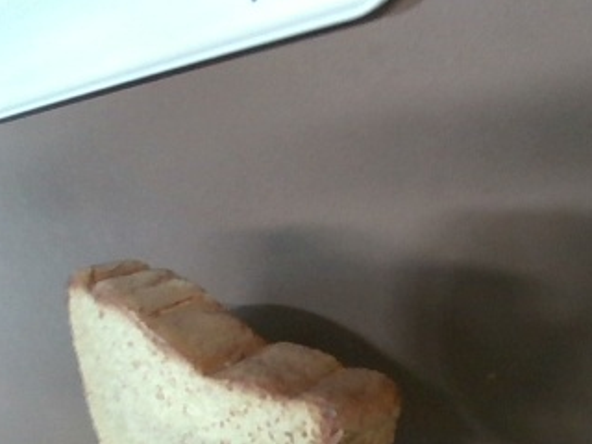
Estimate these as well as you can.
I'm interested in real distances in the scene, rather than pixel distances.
If I drew a straight line from the spot at pixel (507, 415) to the spot at pixel (585, 269), how long would it be? -> 7.4 cm
i need the depth for the spot at pixel (507, 415) -> 27.8 cm
In three-dimensional space, how far apart are the spot at pixel (191, 76) and the spot at pixel (154, 93)? -> 3.0 cm
the spot at pixel (585, 269) further than 30 cm from cam
Reply YES or NO. -> NO
Which has the larger depth value, the spot at pixel (128, 4) or the spot at pixel (524, 385)? -> the spot at pixel (128, 4)
